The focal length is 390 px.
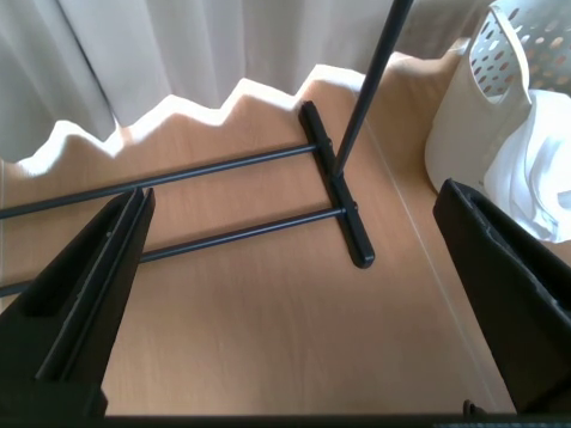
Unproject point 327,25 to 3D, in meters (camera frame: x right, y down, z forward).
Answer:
(0.095, -0.428, 0.892)

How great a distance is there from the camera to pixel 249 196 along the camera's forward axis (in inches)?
33.65

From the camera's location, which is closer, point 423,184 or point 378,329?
point 378,329

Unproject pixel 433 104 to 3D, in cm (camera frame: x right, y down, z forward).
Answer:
(37.5, -27.8, 101.0)

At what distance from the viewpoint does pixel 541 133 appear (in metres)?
0.531

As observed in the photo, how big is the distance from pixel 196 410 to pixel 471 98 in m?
0.700

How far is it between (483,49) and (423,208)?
1.138 ft

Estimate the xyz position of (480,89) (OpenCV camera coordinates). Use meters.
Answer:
(0.310, -0.199, 0.636)

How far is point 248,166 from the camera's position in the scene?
88.9 centimetres

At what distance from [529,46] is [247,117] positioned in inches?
24.20

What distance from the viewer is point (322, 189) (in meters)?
0.877

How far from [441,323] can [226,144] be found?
1.948 feet

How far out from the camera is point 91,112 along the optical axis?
78.5cm

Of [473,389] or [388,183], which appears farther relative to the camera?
[388,183]

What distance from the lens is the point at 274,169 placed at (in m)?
0.891

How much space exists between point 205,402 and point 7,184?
2.052ft

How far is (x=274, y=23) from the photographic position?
0.807 metres

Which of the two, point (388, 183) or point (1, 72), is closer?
point (1, 72)

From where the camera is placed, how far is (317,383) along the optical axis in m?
0.704

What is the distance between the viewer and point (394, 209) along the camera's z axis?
870mm

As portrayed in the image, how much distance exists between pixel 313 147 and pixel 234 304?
393 mm
